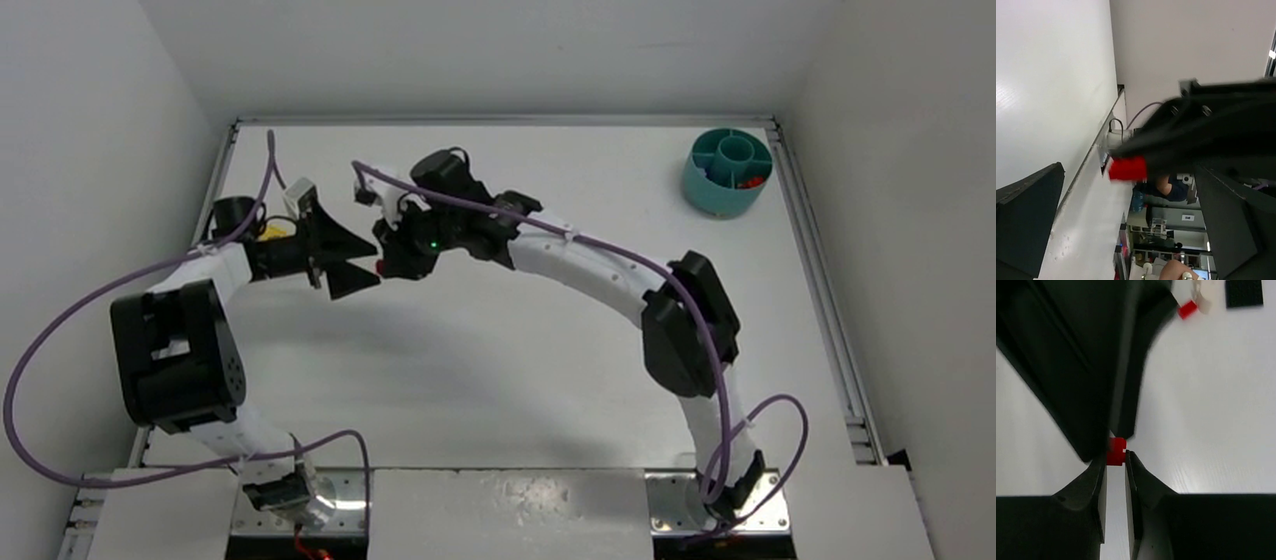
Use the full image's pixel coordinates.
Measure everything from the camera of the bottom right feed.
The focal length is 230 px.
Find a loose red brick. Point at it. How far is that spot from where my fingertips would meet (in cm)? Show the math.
Where the fingertips would meet: pixel (1116, 456), depth ≈ 14.9 cm
Loose red brick: pixel (1187, 309), depth ≈ 32.7 cm
Ahead = object depth − fingertip depth = 32.7 − 14.9 = 17.8 cm
Right of the fingertips ≈ 9.8 cm
Down from the fingertips ≈ -18.4 cm
Distance = √(ahead² + right² + down²) = √(17.8² + 9.8² + (-18.4)²) = 27.4 cm
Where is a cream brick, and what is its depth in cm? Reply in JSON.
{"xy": [1204, 304], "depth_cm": 31.3}
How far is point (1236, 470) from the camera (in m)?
0.29
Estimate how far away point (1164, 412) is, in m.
0.32
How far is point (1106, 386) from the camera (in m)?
0.09
